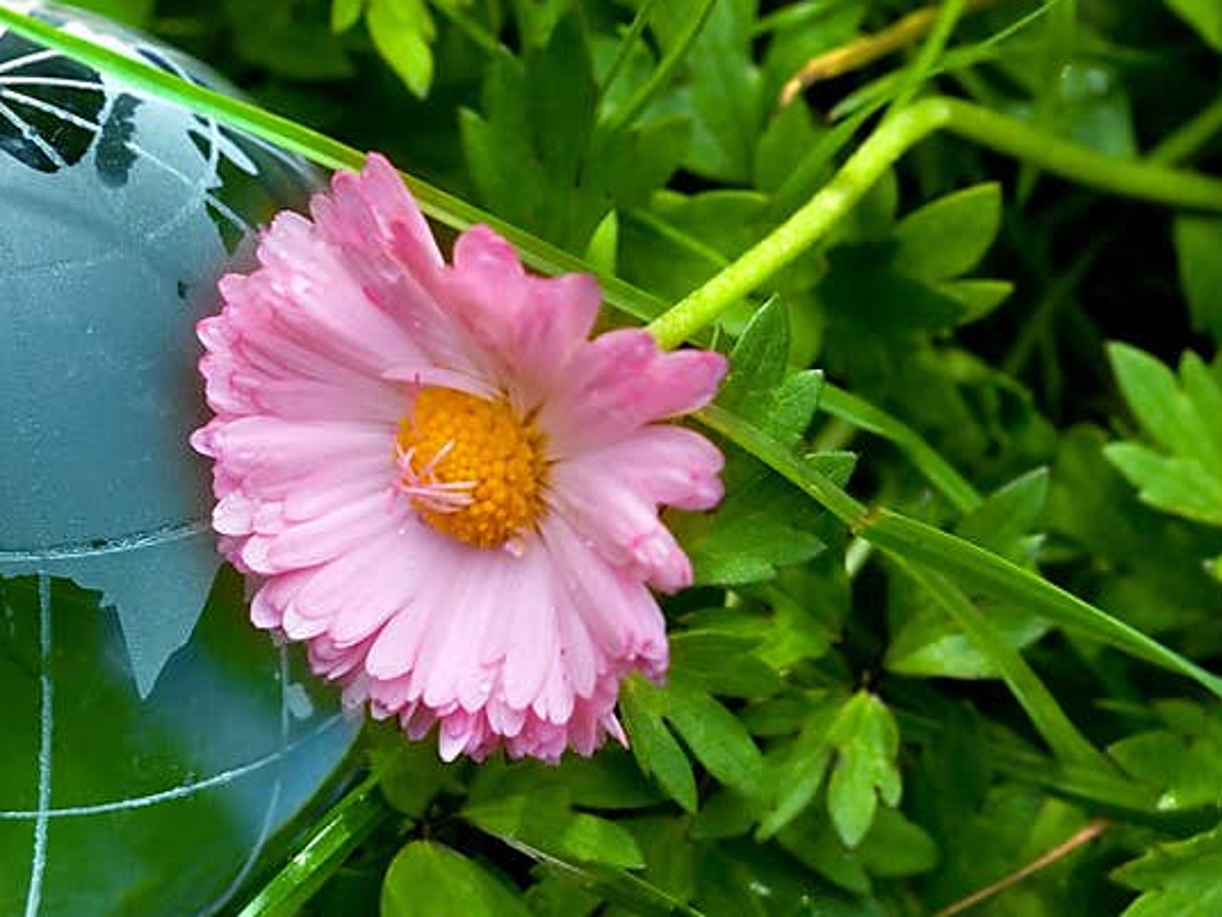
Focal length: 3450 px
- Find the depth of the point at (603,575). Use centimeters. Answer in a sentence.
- The range from the camera to the point at (603,575) is 20.3 centimeters.
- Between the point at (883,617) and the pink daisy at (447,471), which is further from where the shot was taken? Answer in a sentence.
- Between the pink daisy at (447,471) and the point at (883,617), the more distant from the lens is the point at (883,617).
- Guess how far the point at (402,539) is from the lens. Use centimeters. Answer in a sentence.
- The camera is separated from the point at (402,539) by 21.0 centimeters.
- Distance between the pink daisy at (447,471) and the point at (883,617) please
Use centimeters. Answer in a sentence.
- The distance separating the pink daisy at (447,471) and the point at (883,617) is roughly 5.2 centimeters.
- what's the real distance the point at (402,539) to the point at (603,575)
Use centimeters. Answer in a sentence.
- Measured point to point, the point at (402,539) and the point at (603,575) are 1.4 centimeters apart.
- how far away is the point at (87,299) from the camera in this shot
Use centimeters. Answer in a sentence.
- The z-distance from the camera to the point at (87,299) is 20.5 centimeters.
